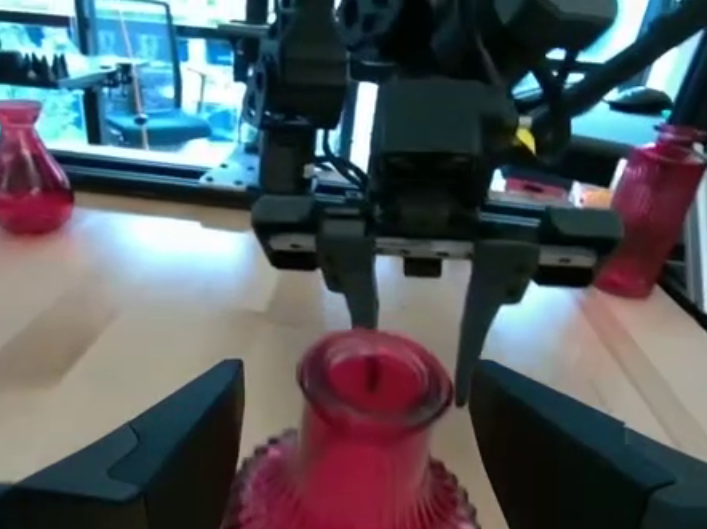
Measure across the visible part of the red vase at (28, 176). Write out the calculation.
Actual size: about 10.4 cm
Edges: (28, 101), (28, 232)
Size in pixels = 232 - 101 = 131 px
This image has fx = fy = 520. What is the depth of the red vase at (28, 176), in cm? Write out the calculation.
Depth = focal length * actual size / size in pixels = 520 * 10.4 / 131 = 41.3 cm
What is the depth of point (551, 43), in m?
0.24
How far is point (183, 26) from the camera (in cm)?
297.0
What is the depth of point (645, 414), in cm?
29.1
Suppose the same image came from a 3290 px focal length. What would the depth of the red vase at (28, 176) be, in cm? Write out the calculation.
Depth = focal length * actual size / size in pixels = 3290 * 10.4 / 131 = 261.2 cm
